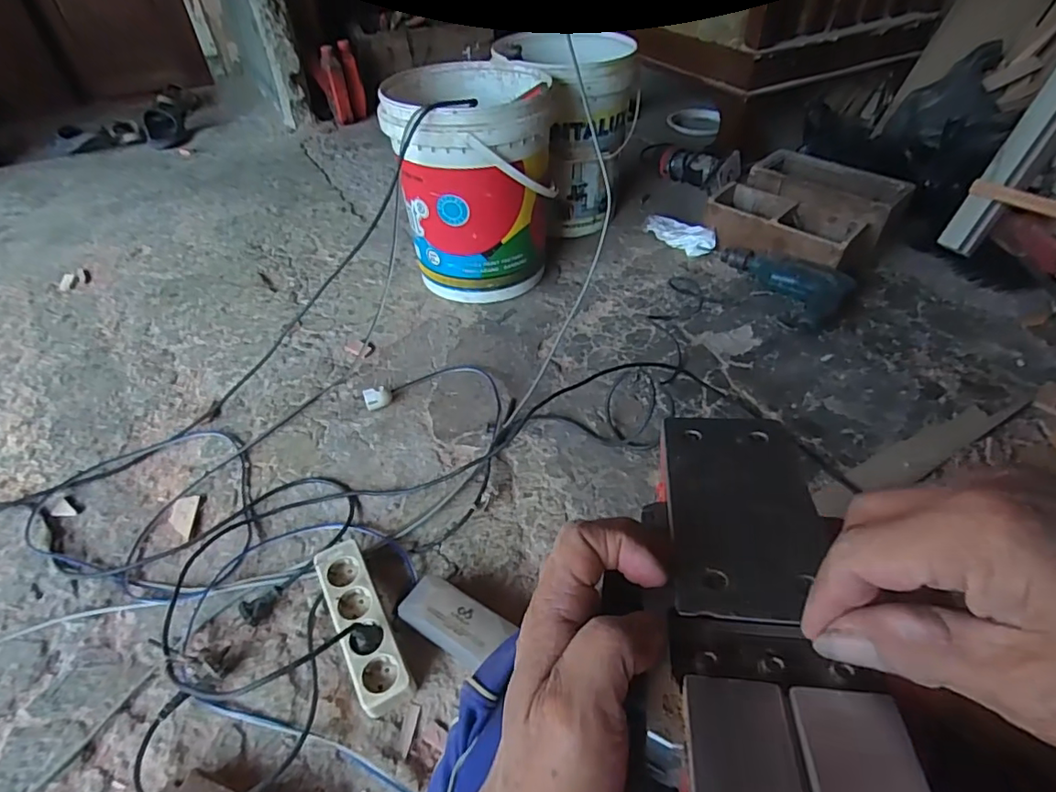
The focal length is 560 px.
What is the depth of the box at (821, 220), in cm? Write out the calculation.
Edge pixels: (719, 191), (895, 225)
Real size ≈ 38.8 cm
Size in pixels = sqrt((895 - 719)^2 + (225 - 191)^2) = 179 px
Depth = focal length * real size / size in pixels = 560 * 38.8 / 179 = 121.4 cm
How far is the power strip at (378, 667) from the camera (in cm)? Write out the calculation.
Edge pixels: (327, 548), (391, 709)
Real size ≈ 20.6 cm
Size in pixels = sqrt((391 - 327)^2 + (709 - 548)^2) = 173 px
Depth = focal length * real size / size in pixels = 560 * 20.6 / 173 = 66.7 cm
